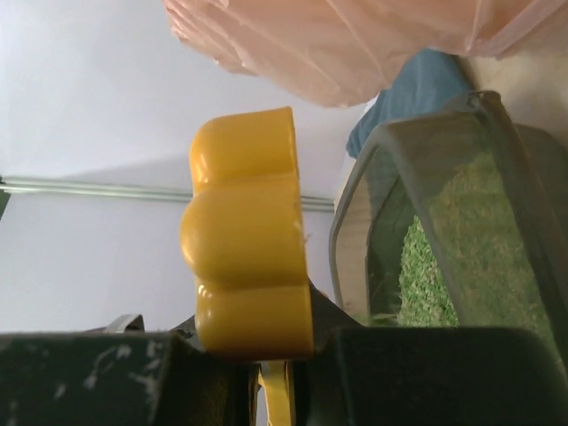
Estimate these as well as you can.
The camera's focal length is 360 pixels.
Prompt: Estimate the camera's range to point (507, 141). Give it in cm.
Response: 18.3 centimetres

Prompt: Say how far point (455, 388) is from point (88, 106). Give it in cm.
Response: 83.1 centimetres

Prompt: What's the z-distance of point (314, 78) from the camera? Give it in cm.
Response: 20.7 centimetres

